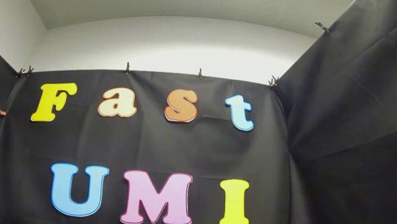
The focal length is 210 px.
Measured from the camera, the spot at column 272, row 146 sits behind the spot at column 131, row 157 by 16.7 centimetres.
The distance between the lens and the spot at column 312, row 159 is 97.3 centimetres.
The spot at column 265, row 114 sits 135.1 centimetres from the camera.
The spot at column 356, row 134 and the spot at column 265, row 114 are 67.2 centimetres apart.
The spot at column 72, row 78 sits 128.8 centimetres from the camera.
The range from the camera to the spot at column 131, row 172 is 99.4 centimetres.
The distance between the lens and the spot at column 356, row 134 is 72.5 centimetres.
